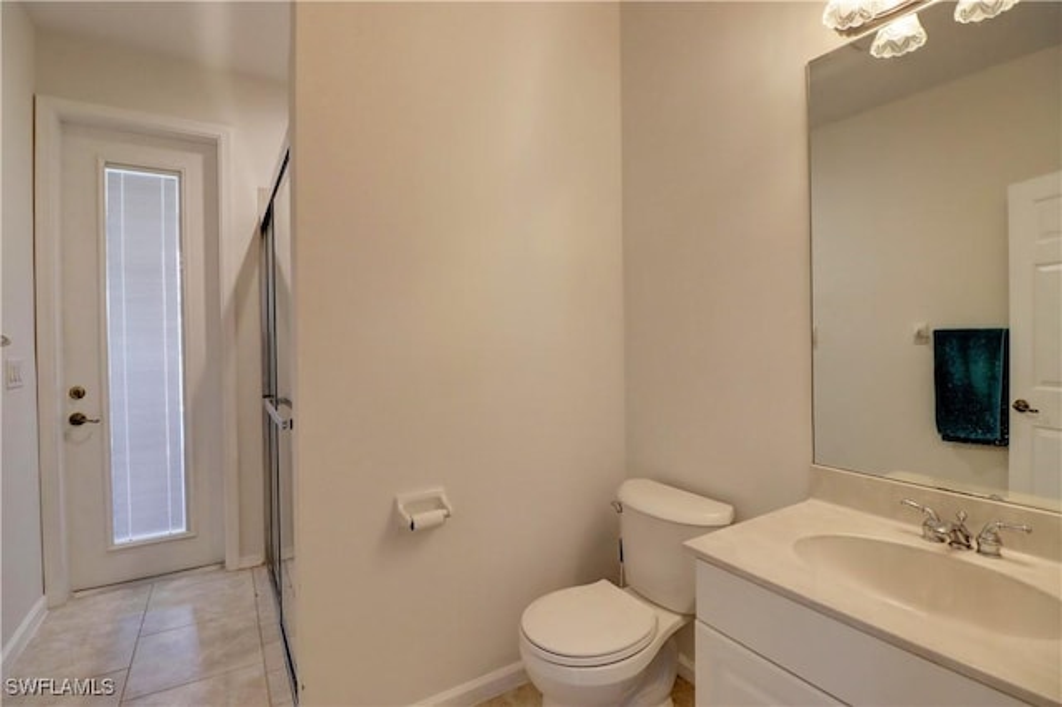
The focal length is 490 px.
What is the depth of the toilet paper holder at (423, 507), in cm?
153.6
